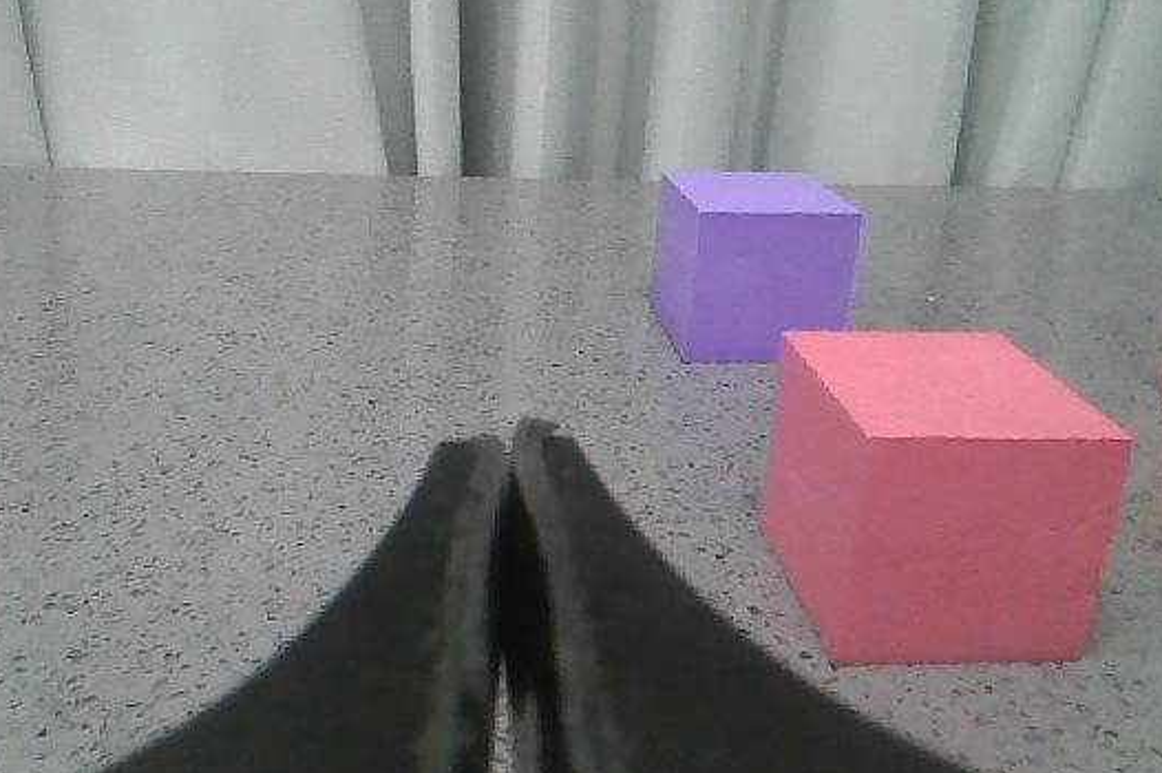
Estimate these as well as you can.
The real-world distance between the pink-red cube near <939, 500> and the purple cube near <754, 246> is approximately 16.7 centimeters.
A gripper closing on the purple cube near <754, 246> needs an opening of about 7.9 centimeters.
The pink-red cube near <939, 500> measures 8.7 centimeters across.
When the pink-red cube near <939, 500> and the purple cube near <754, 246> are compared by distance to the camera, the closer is the pink-red cube.
